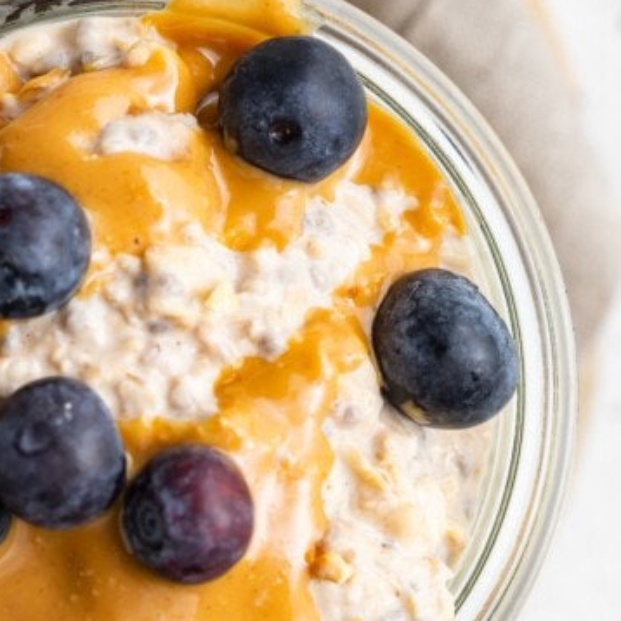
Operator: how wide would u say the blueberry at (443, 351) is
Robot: Just about 1.6 cm.
